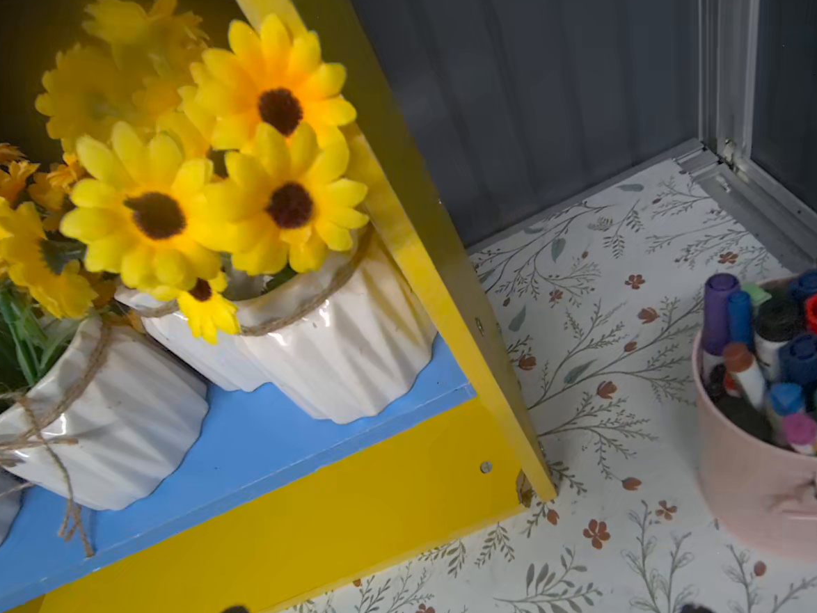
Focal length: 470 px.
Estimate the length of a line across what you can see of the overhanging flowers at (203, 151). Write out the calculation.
True size ≈ 12.4 cm
Endpoints: (183, 13), (229, 329)
Apparent size = √((229 - 183)² + (329 - 13)²) = 319 px
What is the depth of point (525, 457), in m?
0.287
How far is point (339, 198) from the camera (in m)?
0.131
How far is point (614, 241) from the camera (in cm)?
46.0
